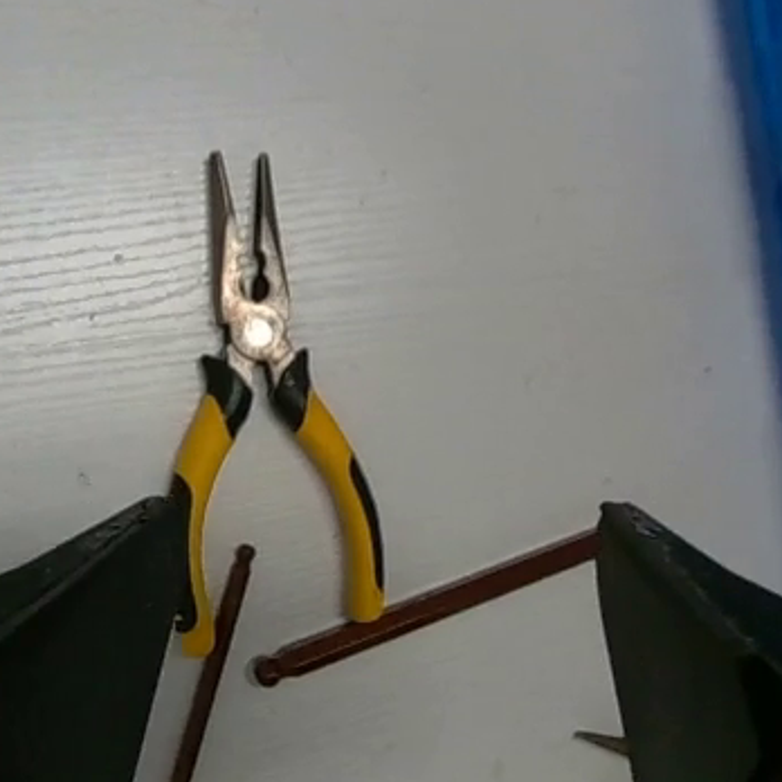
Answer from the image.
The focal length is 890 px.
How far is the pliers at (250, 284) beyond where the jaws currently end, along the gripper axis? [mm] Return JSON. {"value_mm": 145}
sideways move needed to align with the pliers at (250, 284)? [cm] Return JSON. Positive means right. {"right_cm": -5.2}
